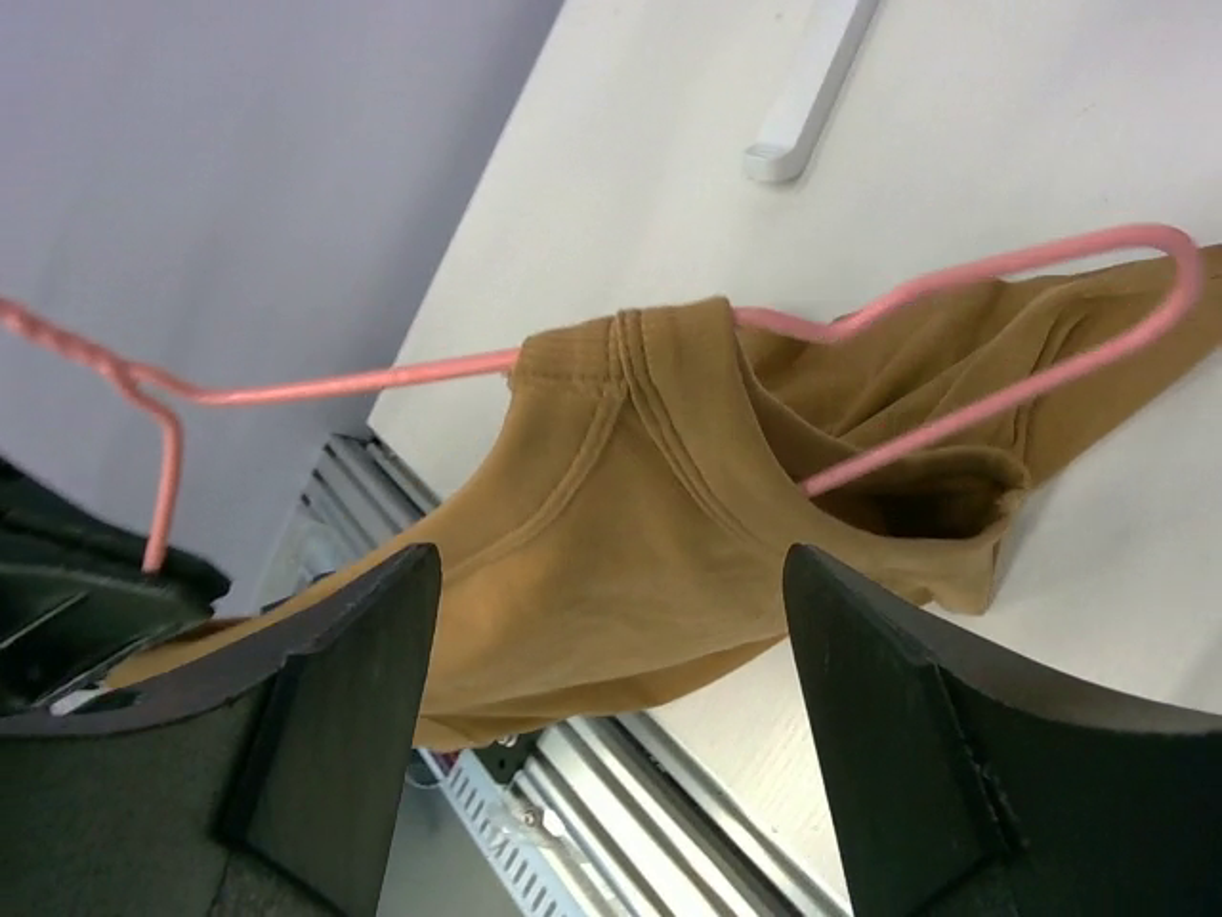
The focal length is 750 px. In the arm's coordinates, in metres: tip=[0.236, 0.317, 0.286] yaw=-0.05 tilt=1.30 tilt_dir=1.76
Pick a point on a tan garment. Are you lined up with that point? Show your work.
Tan garment: at (621, 533)
Going straight down, the gripper lands at: (999, 655)
Offset right in the image ≈ -0.033 m
Offset up in the image ≈ 0.019 m
Image right, in the arm's axes = (cos(yaw), sin(yaw)) = (cos(-0.05), sin(-0.05)) = (0.999, -0.050)
Image up, in the arm's axes = (-sin(yaw), cos(yaw)) = (0.050, 0.999)
Move = offset right · image right + offset up · image up = -0.033 · (0.999, -0.050) + 0.019 · (0.050, 0.999) = (-0.032, 0.021) m
New position = tip + move = (0.236, 0.317) + (-0.032, 0.021) = (0.204, 0.338) m
Length of the move = √((-0.032)² + 0.021²) = 0.038 m
Lined up (within 0.02 m)? 0.038 ≥ 0.02, so no
